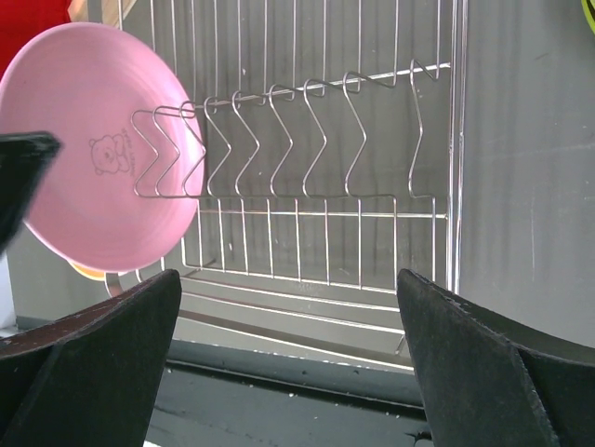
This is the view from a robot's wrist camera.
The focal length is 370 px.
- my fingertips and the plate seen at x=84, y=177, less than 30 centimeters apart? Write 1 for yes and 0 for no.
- 1
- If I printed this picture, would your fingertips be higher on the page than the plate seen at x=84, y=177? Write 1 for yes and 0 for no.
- 0
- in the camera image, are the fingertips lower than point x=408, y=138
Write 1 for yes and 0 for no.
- 1
